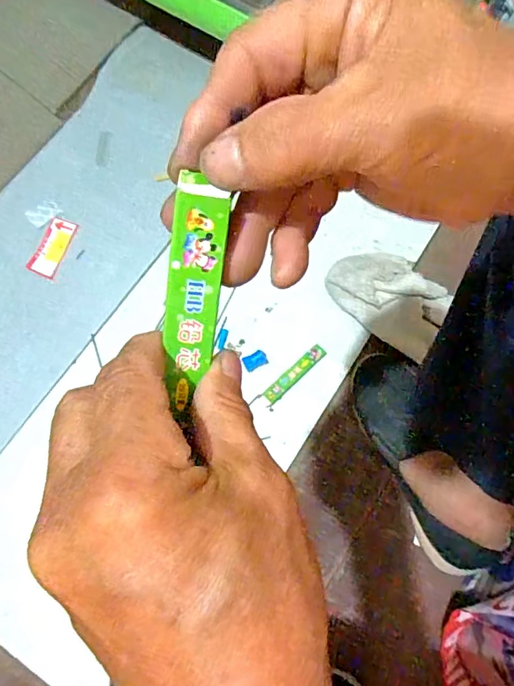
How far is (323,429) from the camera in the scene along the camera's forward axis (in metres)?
0.643

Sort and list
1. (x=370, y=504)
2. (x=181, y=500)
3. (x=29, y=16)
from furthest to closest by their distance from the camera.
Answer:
(x=29, y=16) > (x=370, y=504) > (x=181, y=500)

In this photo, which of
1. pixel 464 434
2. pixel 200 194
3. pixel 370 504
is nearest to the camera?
pixel 200 194

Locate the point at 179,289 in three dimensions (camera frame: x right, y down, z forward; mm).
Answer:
(-27, -18, 171)

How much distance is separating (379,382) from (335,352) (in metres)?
0.070

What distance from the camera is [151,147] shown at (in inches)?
29.99

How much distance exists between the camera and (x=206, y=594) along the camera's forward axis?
0.399 ft

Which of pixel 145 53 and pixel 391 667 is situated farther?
pixel 145 53

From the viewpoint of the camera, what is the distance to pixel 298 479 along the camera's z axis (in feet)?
2.067

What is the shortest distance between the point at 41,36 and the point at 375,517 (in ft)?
2.893

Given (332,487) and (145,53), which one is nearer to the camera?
(332,487)

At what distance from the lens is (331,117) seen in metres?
0.141

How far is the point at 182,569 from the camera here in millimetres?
121

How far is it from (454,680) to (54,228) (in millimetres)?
753

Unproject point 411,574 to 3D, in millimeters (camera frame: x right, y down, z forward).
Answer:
(188, 280, 603)

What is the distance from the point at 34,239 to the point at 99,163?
14.9 centimetres

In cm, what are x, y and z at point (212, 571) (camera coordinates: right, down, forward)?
(-1.1, 5.7, 12.3)

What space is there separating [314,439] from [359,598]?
0.629 feet

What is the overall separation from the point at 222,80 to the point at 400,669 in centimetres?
62.6

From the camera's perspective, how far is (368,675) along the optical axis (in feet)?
1.812

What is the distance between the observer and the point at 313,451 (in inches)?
25.07

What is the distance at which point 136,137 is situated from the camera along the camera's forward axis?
75.6cm

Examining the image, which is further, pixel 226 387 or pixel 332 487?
pixel 332 487
